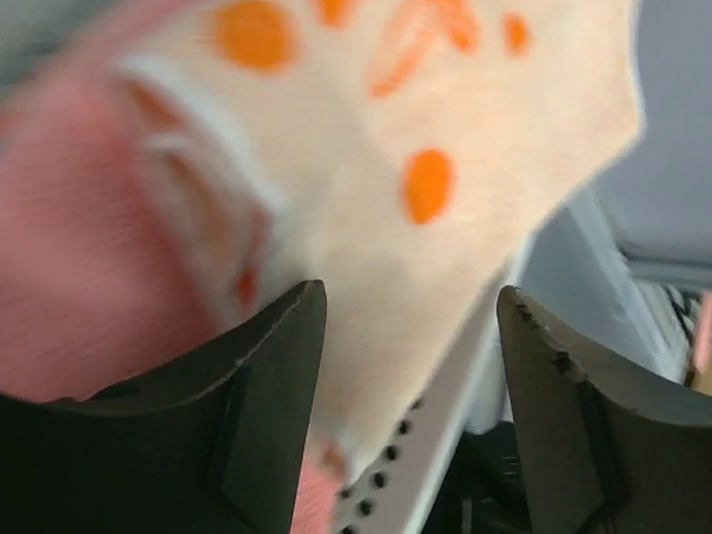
### Relative to the gripper, how far over to the left or right is the orange-printed towel @ (402, 91) in meters? Answer in a sentence.
With respect to the gripper tips, the lateral displacement of the orange-printed towel @ (402, 91) is 0.003 metres to the left.

### Relative to the gripper, how far over to the left or right is the pink towel @ (61, 327) in meters? Answer in a sentence.
With respect to the gripper tips, the lateral displacement of the pink towel @ (61, 327) is 0.070 metres to the left.

### what is distance of the orange-printed towel @ (402, 91) to the camera
Give it in meters. Answer in a sentence.
Along the camera's viewing axis, the orange-printed towel @ (402, 91) is 0.156 metres out.

